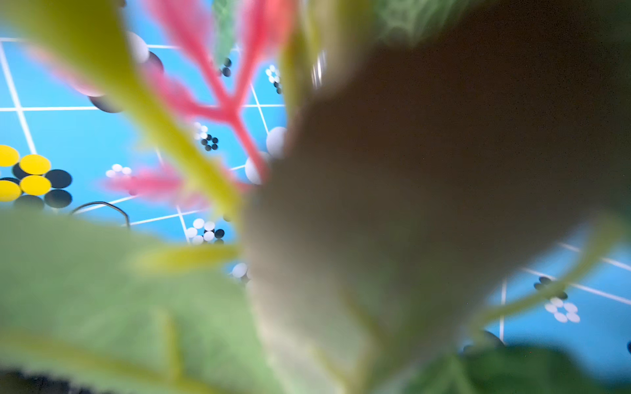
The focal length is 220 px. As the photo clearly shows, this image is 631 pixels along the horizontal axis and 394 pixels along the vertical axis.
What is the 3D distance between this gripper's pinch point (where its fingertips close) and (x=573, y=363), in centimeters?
7.3

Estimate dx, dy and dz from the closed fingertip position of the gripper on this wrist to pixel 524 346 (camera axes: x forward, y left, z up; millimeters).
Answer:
(-42, -47, 16)

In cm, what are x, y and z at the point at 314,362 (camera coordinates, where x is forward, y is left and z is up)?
(6.6, 0.4, -4.8)

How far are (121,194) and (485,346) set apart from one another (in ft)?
1.739

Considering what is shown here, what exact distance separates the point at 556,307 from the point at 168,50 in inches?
30.89

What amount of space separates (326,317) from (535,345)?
53 mm

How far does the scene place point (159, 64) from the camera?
1.308 ft

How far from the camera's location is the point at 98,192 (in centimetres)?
37.3

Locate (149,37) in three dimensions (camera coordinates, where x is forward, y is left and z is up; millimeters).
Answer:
(386, 313, 255)

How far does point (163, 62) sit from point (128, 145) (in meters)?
0.154

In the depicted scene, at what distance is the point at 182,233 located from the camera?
467 mm

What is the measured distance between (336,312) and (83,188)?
0.500 metres

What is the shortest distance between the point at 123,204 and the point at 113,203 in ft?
0.042

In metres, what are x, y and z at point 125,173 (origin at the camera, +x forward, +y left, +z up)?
(0.392, 0.362, 0.032)

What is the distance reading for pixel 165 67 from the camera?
40.7 centimetres

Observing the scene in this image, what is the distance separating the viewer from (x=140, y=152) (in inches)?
15.74

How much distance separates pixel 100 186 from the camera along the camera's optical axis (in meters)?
0.373

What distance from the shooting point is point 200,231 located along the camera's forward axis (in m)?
0.488

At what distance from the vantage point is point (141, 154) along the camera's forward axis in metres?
0.401

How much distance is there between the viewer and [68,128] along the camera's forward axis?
1.119ft
